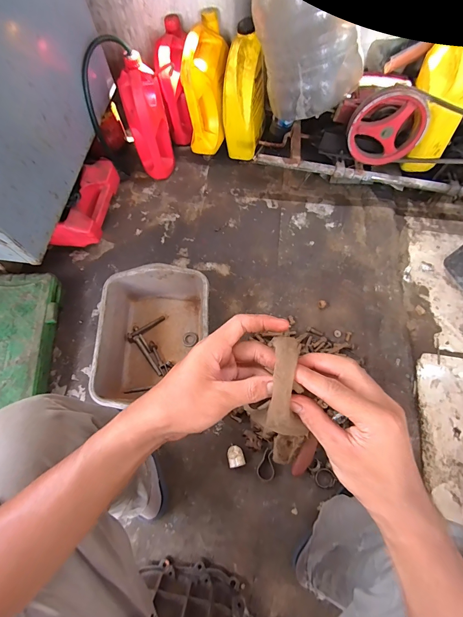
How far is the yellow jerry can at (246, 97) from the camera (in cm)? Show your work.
Edge pixels: (244, 18), (243, 161)
Physical size ~ 44.7 cm
Size in the image = sqrt((244 - 243)**2 + (161 - 18)**2) = 143 px
Focal length ~ 300 px
Distance from the camera = focal length * physical size / size in the image = 300 * 44.7 / 143 = 93.8 cm
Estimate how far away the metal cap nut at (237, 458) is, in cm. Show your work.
Edge pixels: (235, 445), (235, 468)
Physical size ~ 5.5 cm
Size in the image = 468 - 445 = 23 px
Distance from the camera = focal length * physical size / size in the image = 300 * 5.5 / 23 = 71.7 cm
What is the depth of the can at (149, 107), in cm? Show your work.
Edge pixels: (131, 51), (165, 179)
Physical size ~ 41.5 cm
Size in the image = sqrt((165 - 131)**2 + (179 - 51)**2) = 132 px
Distance from the camera = focal length * physical size / size in the image = 300 * 41.5 / 132 = 94.3 cm
